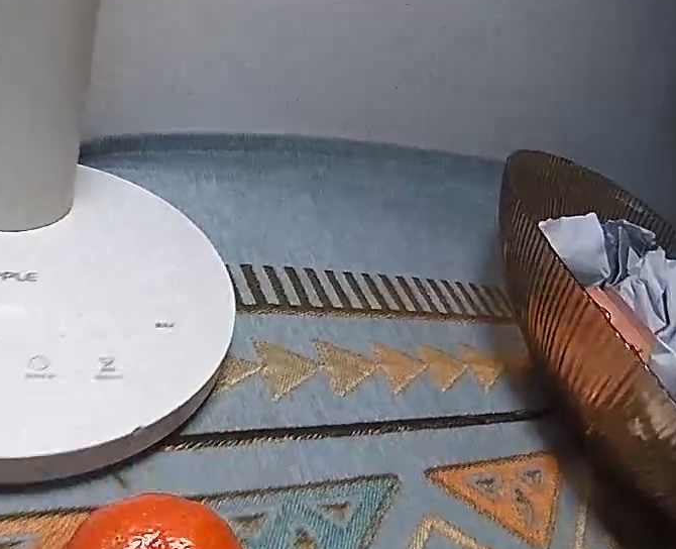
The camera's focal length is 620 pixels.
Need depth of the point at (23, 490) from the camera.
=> Looks like 13.9cm.
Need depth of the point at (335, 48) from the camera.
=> Looks like 31.2cm.
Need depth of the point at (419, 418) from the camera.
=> Looks like 23.1cm.
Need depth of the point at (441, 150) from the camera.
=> Looks like 38.5cm.
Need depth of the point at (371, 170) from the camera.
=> Looks like 36.1cm.
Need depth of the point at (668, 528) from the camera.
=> Looks like 25.7cm.
